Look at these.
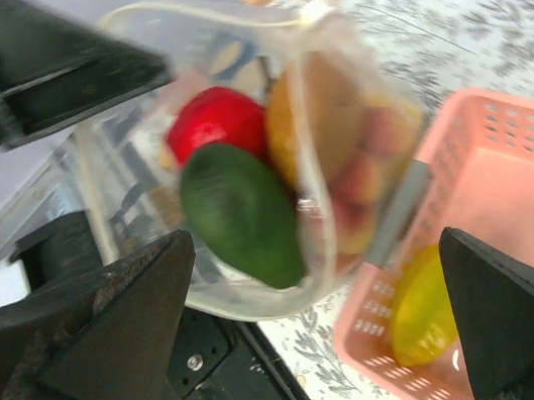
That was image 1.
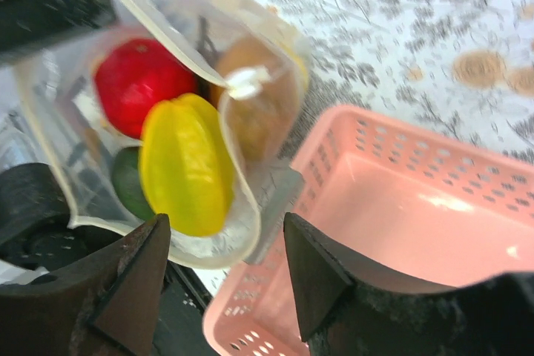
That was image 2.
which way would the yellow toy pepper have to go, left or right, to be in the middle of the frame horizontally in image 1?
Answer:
left
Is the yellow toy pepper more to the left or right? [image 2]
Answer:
left
